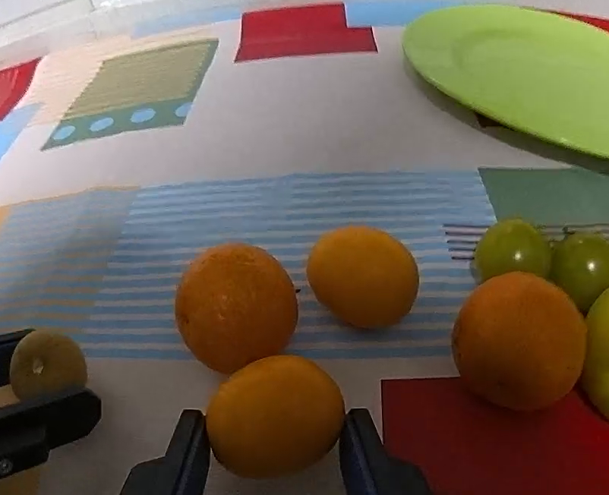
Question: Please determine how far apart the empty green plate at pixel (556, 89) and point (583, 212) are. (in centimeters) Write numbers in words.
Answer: twelve centimetres

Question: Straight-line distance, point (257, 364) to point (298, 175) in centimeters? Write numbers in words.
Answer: thirteen centimetres

